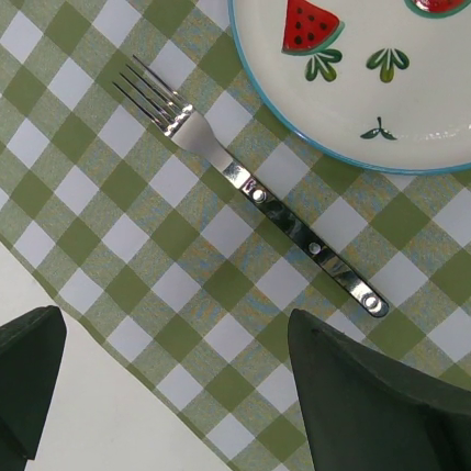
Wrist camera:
Prompt: Suppose the photo fades out column by column, beginning on the right. Is the plate at x=385, y=96 gone before the middle of the picture?
Response: Yes

Prompt: If this photo were cut into a left photo and a right photo, which one, right or left, would the plate at x=385, y=96 mostly be missing from?
Response: Left

